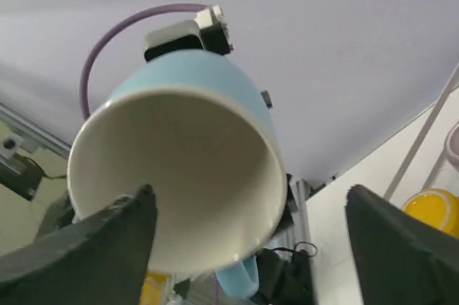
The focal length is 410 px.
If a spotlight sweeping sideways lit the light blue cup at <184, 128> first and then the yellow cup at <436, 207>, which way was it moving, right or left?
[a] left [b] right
[b] right
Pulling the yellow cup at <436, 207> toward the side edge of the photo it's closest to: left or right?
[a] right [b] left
[a] right
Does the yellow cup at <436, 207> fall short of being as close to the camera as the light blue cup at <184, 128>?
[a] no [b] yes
[b] yes
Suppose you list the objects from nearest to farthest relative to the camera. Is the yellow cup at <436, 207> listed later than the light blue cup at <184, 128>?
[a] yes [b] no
[a] yes
